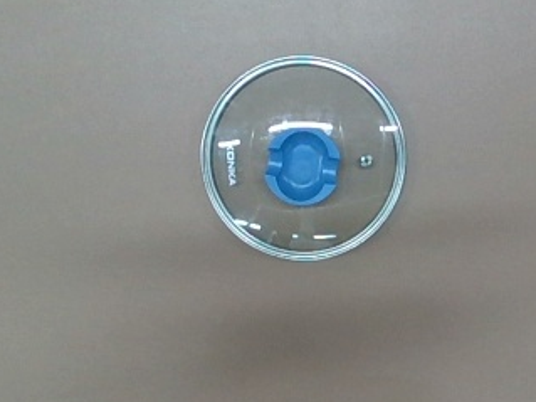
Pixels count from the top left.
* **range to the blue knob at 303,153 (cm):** 50
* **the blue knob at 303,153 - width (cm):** 5
